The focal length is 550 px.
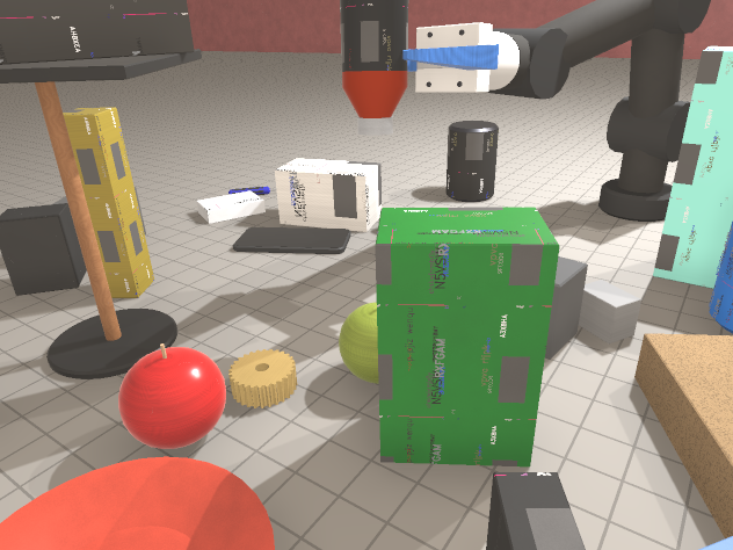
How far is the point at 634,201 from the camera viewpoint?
72.4 centimetres

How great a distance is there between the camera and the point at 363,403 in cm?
41.2

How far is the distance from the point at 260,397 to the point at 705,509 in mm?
294

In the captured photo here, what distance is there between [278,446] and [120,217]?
0.303m

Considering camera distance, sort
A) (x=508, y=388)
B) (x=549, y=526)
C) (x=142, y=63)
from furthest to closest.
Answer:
(x=142, y=63) → (x=508, y=388) → (x=549, y=526)

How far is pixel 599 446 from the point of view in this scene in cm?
36.5

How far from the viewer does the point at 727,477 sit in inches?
11.67

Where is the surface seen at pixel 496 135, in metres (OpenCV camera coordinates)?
(0.192, -0.205, 0.799)

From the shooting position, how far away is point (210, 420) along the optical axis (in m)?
0.361

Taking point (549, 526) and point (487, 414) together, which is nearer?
point (549, 526)

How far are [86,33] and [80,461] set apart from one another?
0.291 meters

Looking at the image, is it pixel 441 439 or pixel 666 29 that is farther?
pixel 666 29

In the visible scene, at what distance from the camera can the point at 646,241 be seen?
672 mm

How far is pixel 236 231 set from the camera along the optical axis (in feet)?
2.454

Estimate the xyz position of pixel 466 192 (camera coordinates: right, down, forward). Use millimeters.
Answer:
(151, -125, 820)

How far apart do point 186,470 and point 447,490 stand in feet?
0.523

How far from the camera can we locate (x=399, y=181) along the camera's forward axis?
941 mm

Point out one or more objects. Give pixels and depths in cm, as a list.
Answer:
- box (462, 332): 30.9 cm
- phone (294, 240): 68.9 cm
- can (471, 160): 79.8 cm
